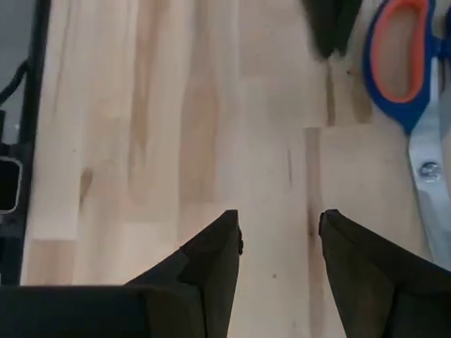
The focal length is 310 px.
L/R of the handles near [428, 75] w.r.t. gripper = Right.
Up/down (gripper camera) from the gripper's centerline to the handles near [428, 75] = Up.
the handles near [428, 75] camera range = 7.0 inches.
